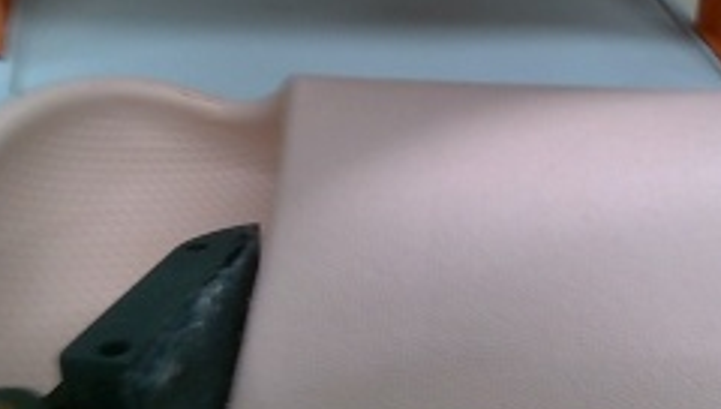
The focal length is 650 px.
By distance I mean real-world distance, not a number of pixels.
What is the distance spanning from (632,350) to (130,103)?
11.4 centimetres

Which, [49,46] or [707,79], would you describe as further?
[707,79]

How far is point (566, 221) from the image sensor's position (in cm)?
8.3

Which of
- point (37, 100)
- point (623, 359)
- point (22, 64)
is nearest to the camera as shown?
point (623, 359)

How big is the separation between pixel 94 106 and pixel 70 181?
1.6 centimetres

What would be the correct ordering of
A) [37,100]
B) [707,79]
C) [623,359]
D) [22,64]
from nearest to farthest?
[623,359]
[37,100]
[22,64]
[707,79]

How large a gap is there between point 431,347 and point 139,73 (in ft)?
0.409

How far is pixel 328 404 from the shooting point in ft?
0.246

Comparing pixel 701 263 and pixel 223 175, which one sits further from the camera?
pixel 223 175

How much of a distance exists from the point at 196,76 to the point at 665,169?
4.97 inches

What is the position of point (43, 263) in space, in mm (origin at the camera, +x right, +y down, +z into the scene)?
(-58, 11, 129)

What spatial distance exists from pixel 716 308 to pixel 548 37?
6.64 inches

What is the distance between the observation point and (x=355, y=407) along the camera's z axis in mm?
74

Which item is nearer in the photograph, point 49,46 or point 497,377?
point 497,377

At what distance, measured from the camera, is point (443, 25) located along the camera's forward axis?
21.7 centimetres

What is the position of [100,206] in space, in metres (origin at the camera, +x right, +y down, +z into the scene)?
(-0.051, 0.001, 0.140)

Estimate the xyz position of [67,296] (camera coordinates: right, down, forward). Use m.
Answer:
(-0.053, 0.017, 0.128)

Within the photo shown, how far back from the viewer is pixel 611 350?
0.072 meters

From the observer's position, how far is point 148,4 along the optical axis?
0.631 feet

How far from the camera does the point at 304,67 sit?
0.615ft

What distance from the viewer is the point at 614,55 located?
226 millimetres

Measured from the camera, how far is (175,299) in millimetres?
80
